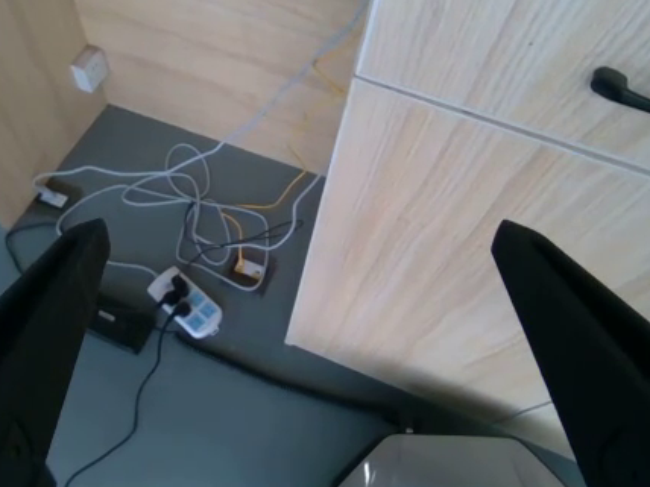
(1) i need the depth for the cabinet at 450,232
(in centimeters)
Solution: 55.0
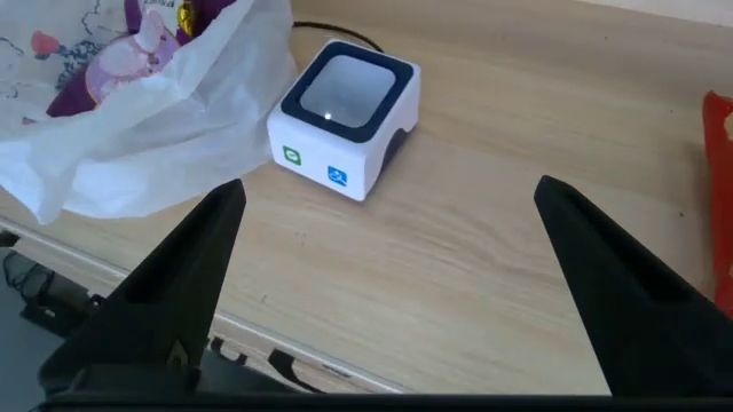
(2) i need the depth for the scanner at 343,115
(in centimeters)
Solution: 29.5
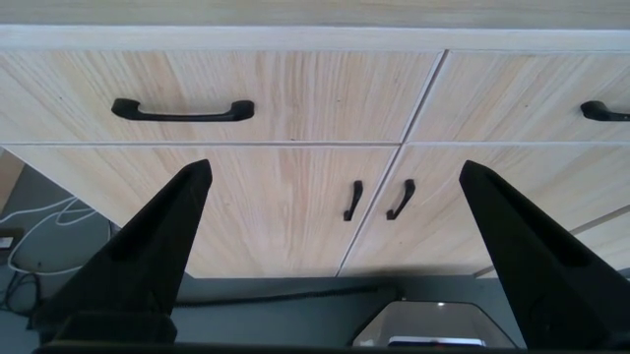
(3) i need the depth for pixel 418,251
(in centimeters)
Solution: 74.7
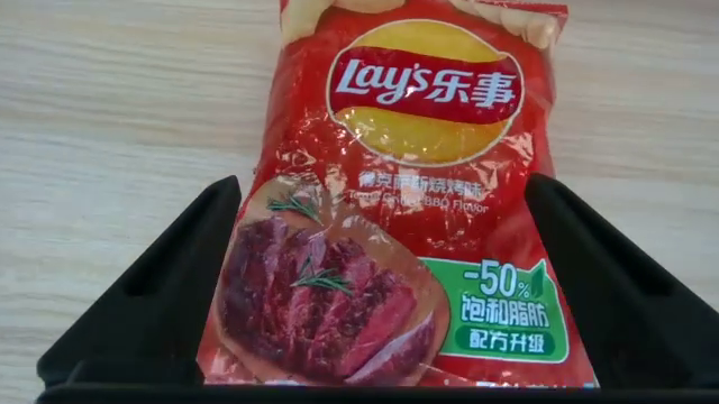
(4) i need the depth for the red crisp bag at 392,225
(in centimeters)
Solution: 14.8
